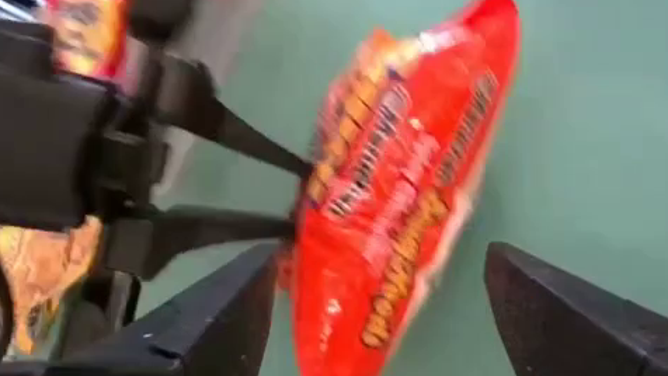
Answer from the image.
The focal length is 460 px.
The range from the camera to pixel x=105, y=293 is 34.9cm.
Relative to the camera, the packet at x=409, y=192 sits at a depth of 15.0cm.
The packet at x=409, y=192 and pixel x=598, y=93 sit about 9.3cm from each other.
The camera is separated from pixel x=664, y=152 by 15.9cm.
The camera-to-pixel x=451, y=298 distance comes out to 19.3cm.
